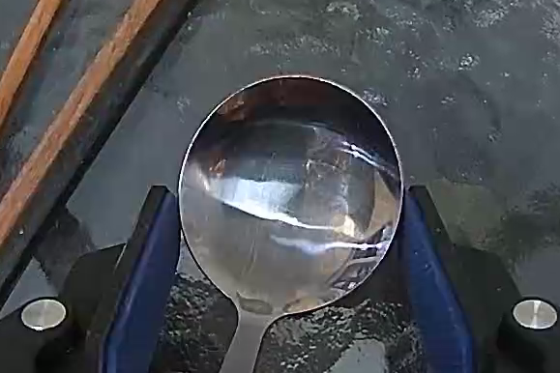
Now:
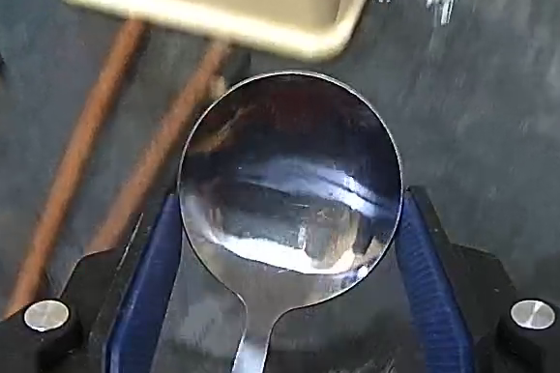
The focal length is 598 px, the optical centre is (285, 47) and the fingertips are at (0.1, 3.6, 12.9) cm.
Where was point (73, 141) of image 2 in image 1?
[36, 14]
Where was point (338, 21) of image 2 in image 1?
out of view
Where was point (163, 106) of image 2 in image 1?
out of view
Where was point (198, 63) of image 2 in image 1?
out of view
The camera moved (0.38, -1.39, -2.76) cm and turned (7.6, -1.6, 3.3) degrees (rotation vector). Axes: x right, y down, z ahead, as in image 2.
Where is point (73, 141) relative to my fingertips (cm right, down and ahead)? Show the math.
In image 1: (36, 14)
Lens distortion: too large to triangulate
Depth by eye ≈ 18.9 cm
Right of the camera ≈ -7.1 cm
Down from the camera ≈ 3.1 cm
Offset = (right, down, depth) - fingertips = (-7.1, 3.1, 18.9) - (0.1, 3.6, 12.9) = (-7.2, -0.5, 6.0) cm
Would closing now pinch that exact spot? no
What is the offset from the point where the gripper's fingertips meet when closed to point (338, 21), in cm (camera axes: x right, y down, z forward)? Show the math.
In image 1: out of view, so can't triangulate
Depth by eye ≈ 21.6 cm
Right of the camera = (x - centre x) * depth / focal length = (338 - 285) * 21.6 / 598 = 1.9 cm
Down from the camera = (y - centre y) * depth / focal length = (21 - 47) * 21.6 / 598 = -0.9 cm
Offset = (right, down, depth) - fingertips = (1.9, -0.9, 21.6) - (0.1, 3.6, 12.9) = (1.8, -4.5, 8.7) cm
Would closing now pinch that exact spot? no
